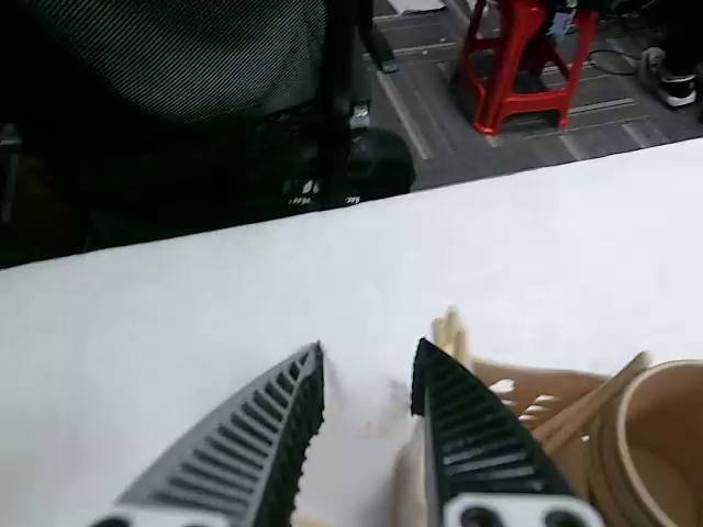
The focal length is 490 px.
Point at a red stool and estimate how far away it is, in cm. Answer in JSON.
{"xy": [523, 17], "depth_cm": 127.4}
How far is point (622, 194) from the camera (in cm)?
47.9
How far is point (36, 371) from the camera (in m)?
0.38
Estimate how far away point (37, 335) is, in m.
0.40
